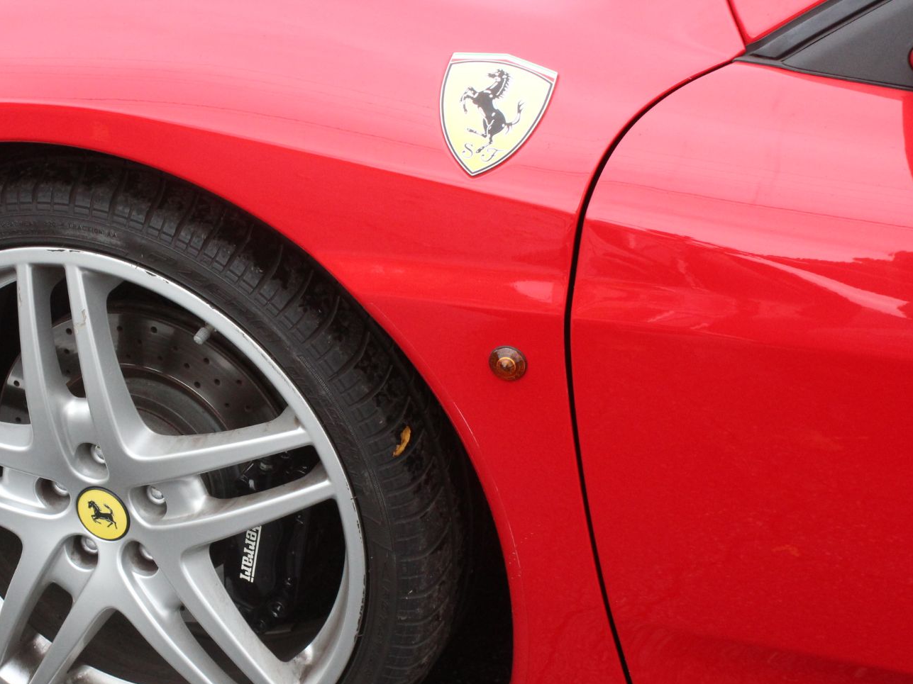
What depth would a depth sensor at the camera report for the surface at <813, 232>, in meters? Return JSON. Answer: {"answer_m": 1.27}
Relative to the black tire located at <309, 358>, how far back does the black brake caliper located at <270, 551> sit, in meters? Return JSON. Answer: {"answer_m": 0.23}
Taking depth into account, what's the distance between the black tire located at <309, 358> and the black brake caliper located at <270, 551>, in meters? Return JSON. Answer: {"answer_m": 0.29}
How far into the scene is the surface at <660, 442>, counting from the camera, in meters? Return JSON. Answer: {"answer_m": 1.35}
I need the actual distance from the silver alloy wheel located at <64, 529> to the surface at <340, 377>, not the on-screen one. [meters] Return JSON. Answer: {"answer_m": 0.34}
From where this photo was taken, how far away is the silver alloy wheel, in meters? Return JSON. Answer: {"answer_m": 1.64}
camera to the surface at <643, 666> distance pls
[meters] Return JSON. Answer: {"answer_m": 1.46}
